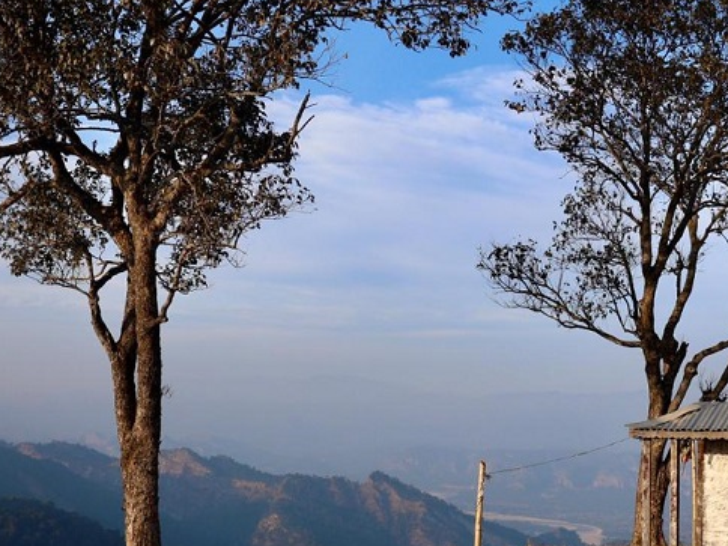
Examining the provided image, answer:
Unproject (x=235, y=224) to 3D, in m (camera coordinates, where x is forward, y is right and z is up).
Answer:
(25.66, -2.68, 1.04)

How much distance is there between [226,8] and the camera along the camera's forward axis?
23.6 m

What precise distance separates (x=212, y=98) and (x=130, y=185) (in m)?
2.30

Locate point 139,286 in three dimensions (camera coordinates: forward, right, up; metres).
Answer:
(23.06, -4.18, -0.22)

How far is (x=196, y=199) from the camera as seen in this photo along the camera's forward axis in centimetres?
2312

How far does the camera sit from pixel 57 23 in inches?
869

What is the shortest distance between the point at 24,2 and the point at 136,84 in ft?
7.87

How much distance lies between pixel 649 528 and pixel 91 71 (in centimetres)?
1315

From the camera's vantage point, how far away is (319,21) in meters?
24.2

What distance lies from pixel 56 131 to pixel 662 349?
16.0m

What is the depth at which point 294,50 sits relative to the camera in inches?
898

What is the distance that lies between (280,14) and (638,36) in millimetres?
10748

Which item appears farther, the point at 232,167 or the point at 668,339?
the point at 668,339

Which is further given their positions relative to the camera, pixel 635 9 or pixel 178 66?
pixel 635 9

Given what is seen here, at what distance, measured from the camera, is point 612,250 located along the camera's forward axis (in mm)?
31490

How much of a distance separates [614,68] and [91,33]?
46.3 ft

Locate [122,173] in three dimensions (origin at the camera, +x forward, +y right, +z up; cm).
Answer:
(2357, -462, 194)

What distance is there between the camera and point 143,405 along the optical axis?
23157 millimetres

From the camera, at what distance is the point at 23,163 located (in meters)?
25.7

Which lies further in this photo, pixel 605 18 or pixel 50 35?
pixel 605 18

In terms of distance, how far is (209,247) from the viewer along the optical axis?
25.8 metres
